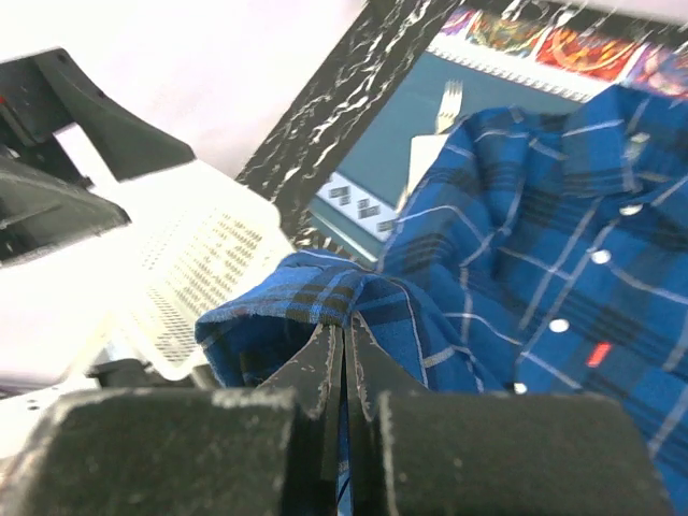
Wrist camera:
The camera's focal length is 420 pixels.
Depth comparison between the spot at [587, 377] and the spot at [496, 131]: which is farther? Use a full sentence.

Between the spot at [587, 377] and the spot at [496, 131], the greater distance from the camera belongs to the spot at [496, 131].

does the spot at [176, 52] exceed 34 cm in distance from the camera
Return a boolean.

true

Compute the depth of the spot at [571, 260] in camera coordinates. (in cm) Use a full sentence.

The range from the camera to the spot at [571, 260] is 42.4 cm.

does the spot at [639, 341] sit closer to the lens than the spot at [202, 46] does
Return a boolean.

true

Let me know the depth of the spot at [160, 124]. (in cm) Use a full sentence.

Measured from the camera, the spot at [160, 124] is 70.1 cm away.

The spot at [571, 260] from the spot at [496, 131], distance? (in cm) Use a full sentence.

Going straight from the spot at [571, 260] to the spot at [496, 131] covers 18.0 cm.

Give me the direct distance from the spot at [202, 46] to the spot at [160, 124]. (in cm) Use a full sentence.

Taking depth into account, the spot at [202, 46] and the spot at [160, 124] are 14.3 cm apart.

